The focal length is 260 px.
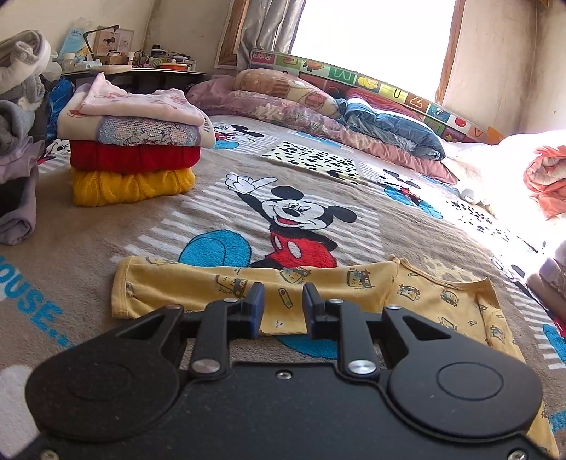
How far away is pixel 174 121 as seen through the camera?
0.304 m

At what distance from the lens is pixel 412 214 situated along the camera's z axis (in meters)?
0.558

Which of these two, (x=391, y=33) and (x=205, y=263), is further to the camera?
(x=391, y=33)

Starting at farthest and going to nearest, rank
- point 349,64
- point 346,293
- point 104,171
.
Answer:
point 349,64
point 104,171
point 346,293

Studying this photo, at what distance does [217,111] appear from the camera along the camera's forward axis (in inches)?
46.96

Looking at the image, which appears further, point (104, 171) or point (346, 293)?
point (104, 171)

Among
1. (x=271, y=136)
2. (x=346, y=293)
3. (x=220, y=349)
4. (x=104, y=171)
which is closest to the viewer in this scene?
(x=220, y=349)

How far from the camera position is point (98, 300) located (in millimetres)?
177

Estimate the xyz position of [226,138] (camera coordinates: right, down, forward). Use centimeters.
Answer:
(-17.5, -27.1, 75.7)

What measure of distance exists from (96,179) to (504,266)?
0.786 metres

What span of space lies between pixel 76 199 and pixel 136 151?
4.14 inches

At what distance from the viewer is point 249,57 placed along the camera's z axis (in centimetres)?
142.5

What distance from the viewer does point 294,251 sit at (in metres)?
0.315

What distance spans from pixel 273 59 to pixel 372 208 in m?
1.398

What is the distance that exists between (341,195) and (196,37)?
1.773 metres

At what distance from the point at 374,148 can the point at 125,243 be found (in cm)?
113.2

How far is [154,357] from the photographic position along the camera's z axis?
5.8 cm

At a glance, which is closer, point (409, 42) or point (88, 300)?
point (88, 300)

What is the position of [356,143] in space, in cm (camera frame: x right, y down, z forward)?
(33.0, -38.9, 113.8)

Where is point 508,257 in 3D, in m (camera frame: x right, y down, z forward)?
(0.586, 0.076, 0.503)

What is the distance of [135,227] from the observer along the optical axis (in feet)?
0.905

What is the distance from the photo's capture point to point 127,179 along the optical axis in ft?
1.021

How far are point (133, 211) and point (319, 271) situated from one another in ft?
0.814
